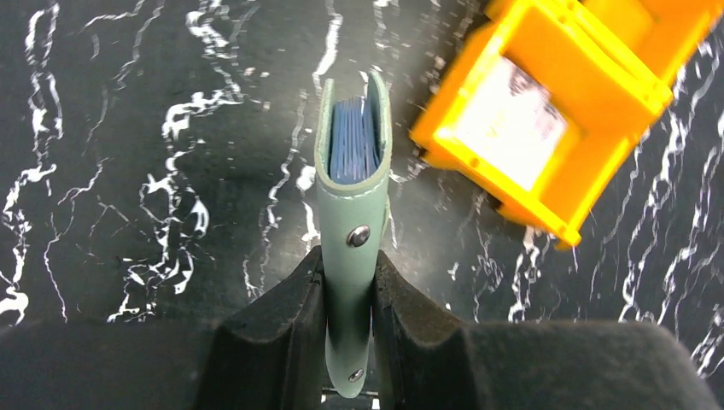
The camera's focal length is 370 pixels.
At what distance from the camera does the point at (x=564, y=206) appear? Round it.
About 32 centimeters.
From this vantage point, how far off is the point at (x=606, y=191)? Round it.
About 36 centimeters.
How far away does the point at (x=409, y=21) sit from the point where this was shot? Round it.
About 30 centimeters.
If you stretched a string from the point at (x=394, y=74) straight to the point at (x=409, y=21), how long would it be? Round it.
About 4 centimeters.
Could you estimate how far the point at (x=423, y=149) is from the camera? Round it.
About 32 centimeters.
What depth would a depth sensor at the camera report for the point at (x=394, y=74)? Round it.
About 30 centimeters.
